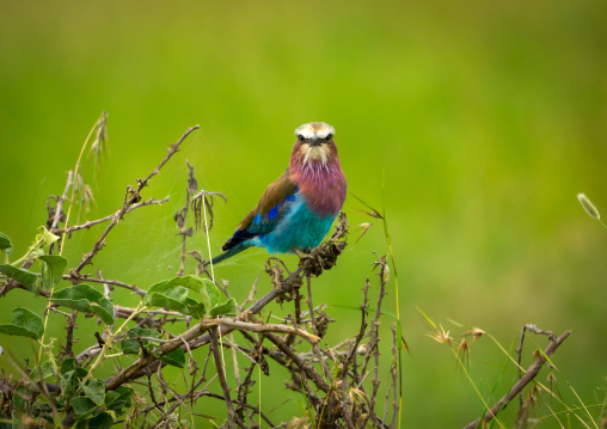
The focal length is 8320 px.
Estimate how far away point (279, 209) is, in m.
9.760
